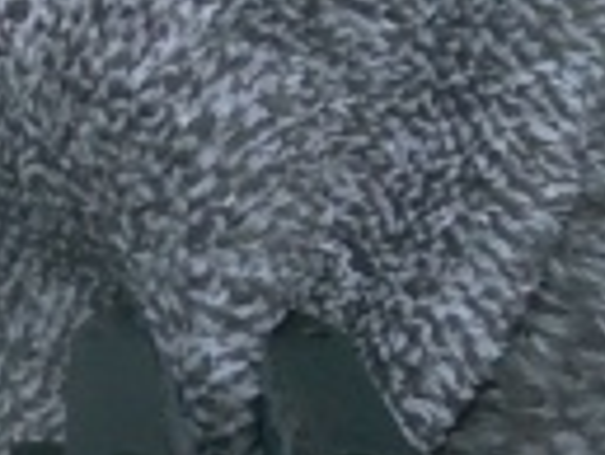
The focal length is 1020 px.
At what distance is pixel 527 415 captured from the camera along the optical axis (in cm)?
9.9

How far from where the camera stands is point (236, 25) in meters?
0.10

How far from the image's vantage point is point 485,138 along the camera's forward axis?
0.338 ft

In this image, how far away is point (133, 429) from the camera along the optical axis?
0.08 metres

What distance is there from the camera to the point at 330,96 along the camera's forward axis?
0.10 m

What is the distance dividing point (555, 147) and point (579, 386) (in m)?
0.02

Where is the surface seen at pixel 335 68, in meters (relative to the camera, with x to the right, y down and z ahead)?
(0.003, -0.015, 0.102)

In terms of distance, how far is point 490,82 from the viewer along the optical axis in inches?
4.08

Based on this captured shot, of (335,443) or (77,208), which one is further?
(77,208)

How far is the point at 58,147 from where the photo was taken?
99 mm

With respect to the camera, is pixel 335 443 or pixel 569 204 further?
pixel 569 204

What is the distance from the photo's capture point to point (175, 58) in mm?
97

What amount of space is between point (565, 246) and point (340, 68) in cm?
2.7

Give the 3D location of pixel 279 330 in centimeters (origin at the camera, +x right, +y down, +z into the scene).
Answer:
(-0.2, 1.0, 9.6)

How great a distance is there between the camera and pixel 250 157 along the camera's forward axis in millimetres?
98

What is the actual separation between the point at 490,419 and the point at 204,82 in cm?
4.2

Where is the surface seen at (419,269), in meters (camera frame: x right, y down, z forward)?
(0.011, 0.004, 0.102)

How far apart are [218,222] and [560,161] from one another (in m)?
0.03

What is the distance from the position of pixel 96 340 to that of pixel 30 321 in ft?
0.04

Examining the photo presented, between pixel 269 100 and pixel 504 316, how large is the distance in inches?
1.19
